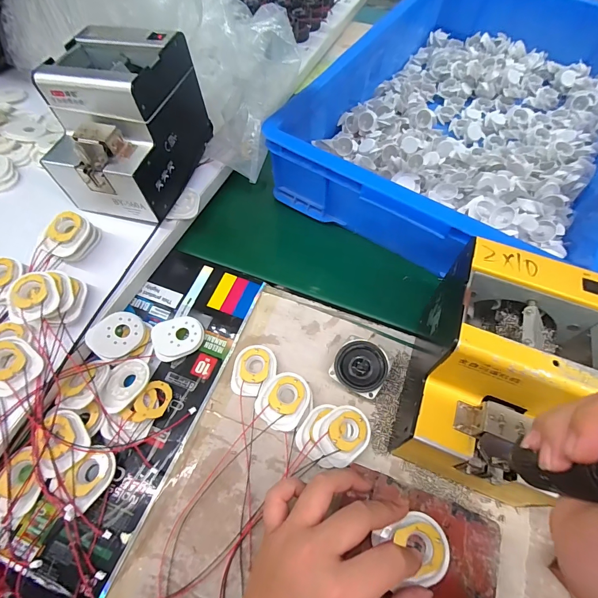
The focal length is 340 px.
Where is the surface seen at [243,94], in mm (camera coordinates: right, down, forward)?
(-69, -257, 433)

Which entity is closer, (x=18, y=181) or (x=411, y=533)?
(x=411, y=533)

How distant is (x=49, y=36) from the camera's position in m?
0.489

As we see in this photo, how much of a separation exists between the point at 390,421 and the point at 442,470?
6.5 cm

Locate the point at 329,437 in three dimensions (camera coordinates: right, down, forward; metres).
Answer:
(0.031, 0.138, 0.342)

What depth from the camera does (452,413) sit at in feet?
0.957

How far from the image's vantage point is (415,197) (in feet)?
1.277

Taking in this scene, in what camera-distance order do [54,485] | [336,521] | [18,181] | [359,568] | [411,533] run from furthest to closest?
1. [18,181]
2. [54,485]
3. [411,533]
4. [336,521]
5. [359,568]

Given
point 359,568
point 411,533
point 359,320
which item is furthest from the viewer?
point 359,320

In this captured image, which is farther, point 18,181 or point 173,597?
point 18,181

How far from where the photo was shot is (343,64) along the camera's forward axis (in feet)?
1.668

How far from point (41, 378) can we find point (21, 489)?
3.96 inches

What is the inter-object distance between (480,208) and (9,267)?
557 mm

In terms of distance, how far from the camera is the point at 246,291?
43.6cm

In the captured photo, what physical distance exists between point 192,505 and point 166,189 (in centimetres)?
36.2

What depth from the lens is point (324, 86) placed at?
1.604 feet

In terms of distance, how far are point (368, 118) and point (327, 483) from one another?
0.523 metres

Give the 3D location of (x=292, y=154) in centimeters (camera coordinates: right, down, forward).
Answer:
(-0.8, -18.3, 43.4)

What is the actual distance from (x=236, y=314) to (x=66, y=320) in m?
0.181

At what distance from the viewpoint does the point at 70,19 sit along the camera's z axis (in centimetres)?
44.9

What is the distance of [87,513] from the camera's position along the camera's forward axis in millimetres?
312

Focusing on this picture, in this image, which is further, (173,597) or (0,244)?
(0,244)

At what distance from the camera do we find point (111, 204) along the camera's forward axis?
1.418 feet
